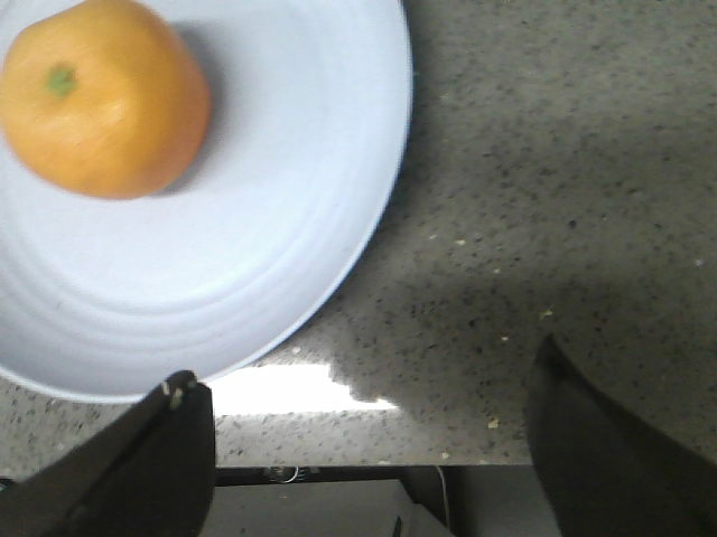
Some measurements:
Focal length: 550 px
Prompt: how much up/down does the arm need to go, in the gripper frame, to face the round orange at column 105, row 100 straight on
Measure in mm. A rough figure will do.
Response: up by 54

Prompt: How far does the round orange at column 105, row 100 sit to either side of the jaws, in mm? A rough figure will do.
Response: left by 89

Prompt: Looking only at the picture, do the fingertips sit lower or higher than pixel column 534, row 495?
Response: higher

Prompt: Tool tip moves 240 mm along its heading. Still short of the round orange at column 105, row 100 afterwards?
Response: no

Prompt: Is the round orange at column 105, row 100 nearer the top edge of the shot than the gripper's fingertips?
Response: yes

